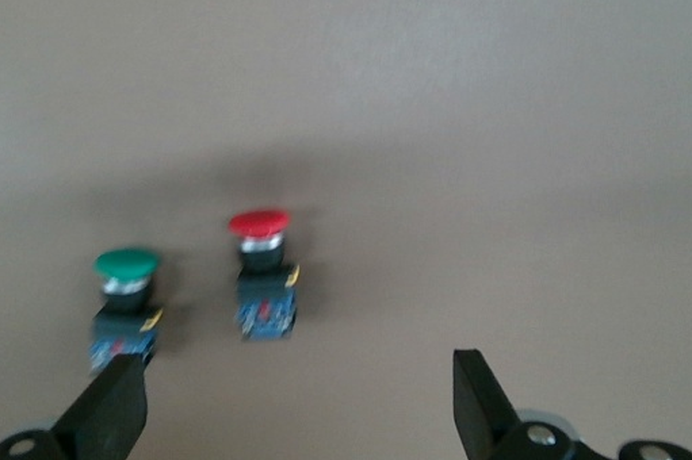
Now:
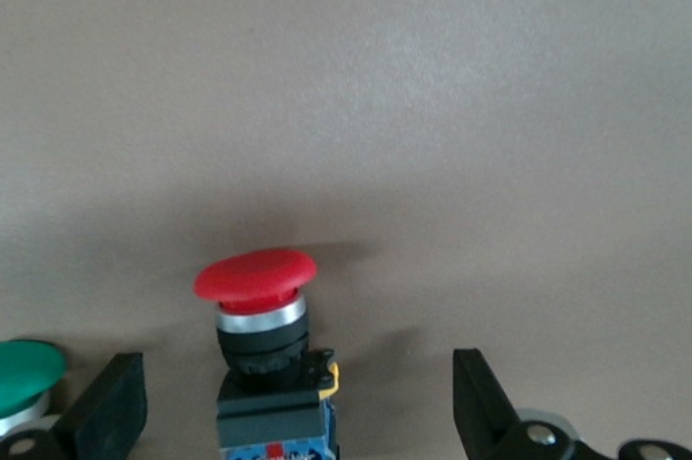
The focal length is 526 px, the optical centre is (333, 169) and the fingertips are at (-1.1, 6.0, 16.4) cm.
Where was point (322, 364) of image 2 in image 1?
[289, 270]
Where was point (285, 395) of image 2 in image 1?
[271, 279]
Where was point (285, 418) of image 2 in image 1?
[270, 291]
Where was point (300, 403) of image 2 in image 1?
[278, 285]
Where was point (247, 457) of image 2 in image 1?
[249, 310]
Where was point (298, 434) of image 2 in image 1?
[276, 300]
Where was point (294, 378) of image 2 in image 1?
[276, 271]
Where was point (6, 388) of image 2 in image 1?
[134, 269]
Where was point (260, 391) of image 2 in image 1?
[259, 275]
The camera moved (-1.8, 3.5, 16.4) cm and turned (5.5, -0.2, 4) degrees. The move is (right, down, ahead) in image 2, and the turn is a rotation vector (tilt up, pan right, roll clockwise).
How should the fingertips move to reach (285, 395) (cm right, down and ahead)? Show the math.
Same point in image 1: (271, 279)
Lens distortion: small
Corrected for the turn = (271, 279) rotated by (-5.5, 0.2, -4) degrees = (281, 337)
Shift in y = 337 - 395 = -58 px
Pixels from centre = 337 - 169 = 168 px
Depth = (focal length × move down - pixels from centre × move ahead) / shift = (526 × 3.5 - 168 × 16.4) / (-58) = (1841 - 2755.2) / (-58) = -914.2 / (-58) = 15.8 cm
Right of the camera = (x - centre x) × depth / focal length = (285 - 333) × 15.8 / 526 = -1.4 cm
Down from the camera = (y - centre y) × depth / focal length = (395 - 169) × 15.8 / 526 = 6.8 cm
From the fingertips = (right, down, depth) - fingertips = (-1.4, 6.8, 15.8) - (-1.1, 6.0, 16.4) = (-0.3, 0.8, -0.6) cm
Between the fingers? yes
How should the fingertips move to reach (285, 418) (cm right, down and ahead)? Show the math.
Same point in image 1: (270, 291)
Lens distortion: small
Corrected for the turn = (270, 291) rotated by (-5.5, 0.2, -4) degrees = (281, 350)
Shift in y = 350 - 418 = -68 px
Pixels from centre = 350 - 169 = 181 px
Depth = (focal length × move down - pixels from centre × move ahead) / shift = (526 × 3.5 - 181 × 16.4) / (-68) = (1841 - 2968.4) / (-68) = -1127.4 / (-68) = 16.6 cm
Right of the camera = (x - centre x) × depth / focal length = (285 - 333) × 16.6 / 526 = -1.5 cm
Down from the camera = (y - centre y) × depth / focal length = (418 - 169) × 16.6 / 526 = 7.9 cm
From the fingertips = (right, down, depth) - fingertips = (-1.5, 7.9, 16.6) - (-1.1, 6.0, 16.4) = (-0.4, 1.9, 0.2) cm
Between the fingers? no
